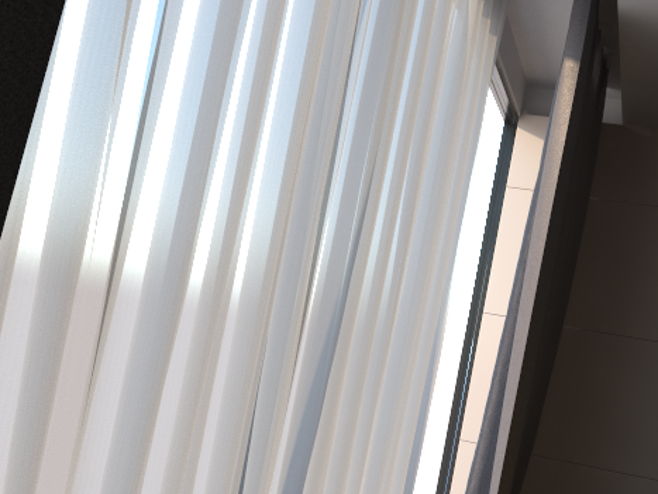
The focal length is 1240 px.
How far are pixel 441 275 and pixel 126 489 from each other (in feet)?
9.05

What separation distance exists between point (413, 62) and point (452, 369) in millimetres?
2847

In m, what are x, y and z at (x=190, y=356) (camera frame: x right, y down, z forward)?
(-0.23, 0.19, 2.19)

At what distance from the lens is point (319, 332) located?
3.03 m

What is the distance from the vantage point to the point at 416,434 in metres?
4.79

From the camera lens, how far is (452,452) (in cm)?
670

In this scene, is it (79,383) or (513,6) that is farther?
(513,6)

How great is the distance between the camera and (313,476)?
3.22m

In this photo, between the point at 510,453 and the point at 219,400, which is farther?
the point at 510,453

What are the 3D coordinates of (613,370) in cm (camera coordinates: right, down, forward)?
(146, 64, 625)

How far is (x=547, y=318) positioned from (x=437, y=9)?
1939mm

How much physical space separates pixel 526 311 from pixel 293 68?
2.22 m

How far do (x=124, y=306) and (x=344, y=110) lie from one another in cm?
113

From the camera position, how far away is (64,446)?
1.80m

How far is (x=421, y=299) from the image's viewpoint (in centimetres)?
413

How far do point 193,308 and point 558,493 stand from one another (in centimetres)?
448

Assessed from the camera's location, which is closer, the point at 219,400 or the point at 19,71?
the point at 19,71

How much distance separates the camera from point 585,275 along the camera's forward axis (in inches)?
252

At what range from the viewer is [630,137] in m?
6.40

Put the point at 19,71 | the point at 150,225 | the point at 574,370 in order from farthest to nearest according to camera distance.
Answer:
the point at 574,370, the point at 150,225, the point at 19,71

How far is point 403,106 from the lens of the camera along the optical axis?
11.7 feet

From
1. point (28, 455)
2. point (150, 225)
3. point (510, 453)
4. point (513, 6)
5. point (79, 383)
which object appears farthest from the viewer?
point (513, 6)

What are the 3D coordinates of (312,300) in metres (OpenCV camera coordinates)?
(-0.04, 0.13, 3.03)
